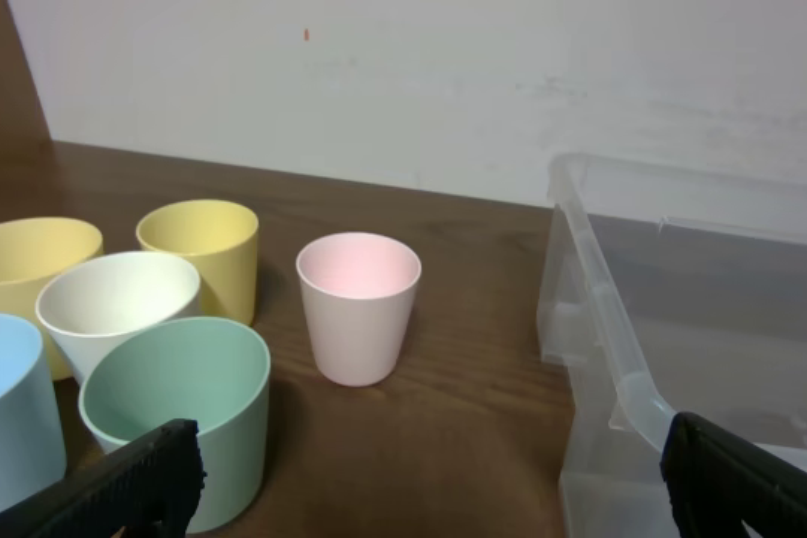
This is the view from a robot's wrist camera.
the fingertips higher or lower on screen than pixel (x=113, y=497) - Higher.
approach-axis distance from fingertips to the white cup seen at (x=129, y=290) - 18.5cm.
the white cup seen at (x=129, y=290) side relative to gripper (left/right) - Left.
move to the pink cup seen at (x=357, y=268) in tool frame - Left by 4.6cm, down by 7.7cm and forward by 23.7cm.
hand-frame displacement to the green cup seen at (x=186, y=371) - Left by 12.5cm, down by 8.8cm and forward by 13.4cm.
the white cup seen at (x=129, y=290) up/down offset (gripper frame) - Down by 6.7cm.
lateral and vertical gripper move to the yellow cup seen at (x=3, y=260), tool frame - Left by 26.5cm and down by 5.6cm.
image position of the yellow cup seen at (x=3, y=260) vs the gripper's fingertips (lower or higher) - Higher.
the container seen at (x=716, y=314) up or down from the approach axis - Down.
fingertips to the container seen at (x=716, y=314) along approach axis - 29.0cm.
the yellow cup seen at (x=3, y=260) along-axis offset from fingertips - 20.3cm.
